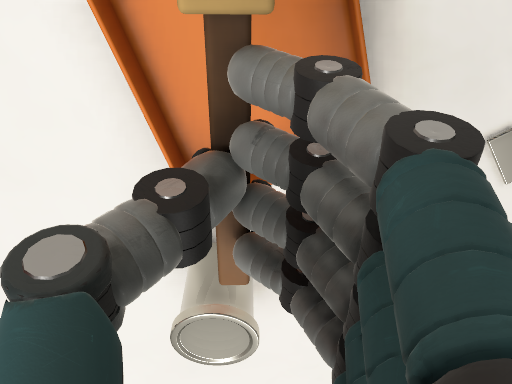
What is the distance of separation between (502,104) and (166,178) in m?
0.253

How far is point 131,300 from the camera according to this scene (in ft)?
0.359

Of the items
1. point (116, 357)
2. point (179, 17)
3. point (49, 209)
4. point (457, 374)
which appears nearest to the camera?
point (457, 374)

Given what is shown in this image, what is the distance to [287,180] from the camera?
12.3 cm

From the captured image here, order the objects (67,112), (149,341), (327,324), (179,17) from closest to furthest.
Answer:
(327,324) < (179,17) < (67,112) < (149,341)

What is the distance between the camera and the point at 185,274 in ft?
1.276

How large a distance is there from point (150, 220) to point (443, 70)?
0.759 ft

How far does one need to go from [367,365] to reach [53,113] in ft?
0.903

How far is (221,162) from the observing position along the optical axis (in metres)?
0.132

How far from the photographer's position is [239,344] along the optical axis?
326 mm

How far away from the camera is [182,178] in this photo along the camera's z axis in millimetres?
124

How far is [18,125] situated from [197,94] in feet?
0.408

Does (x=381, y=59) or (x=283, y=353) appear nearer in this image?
(x=381, y=59)

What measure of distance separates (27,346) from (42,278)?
1.7cm

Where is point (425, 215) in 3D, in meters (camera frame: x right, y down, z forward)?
(0.024, 0.003, 0.064)

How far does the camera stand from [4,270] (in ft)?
0.312

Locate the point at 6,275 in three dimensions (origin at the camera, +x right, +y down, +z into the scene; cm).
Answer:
(-5.3, 1.8, 9.4)

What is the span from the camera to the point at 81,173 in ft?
1.058

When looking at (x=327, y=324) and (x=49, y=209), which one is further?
(x=49, y=209)

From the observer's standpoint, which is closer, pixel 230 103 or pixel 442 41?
pixel 230 103

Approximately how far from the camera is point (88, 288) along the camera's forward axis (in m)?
0.094

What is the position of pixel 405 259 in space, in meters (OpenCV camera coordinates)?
(0.021, 0.009, 0.062)
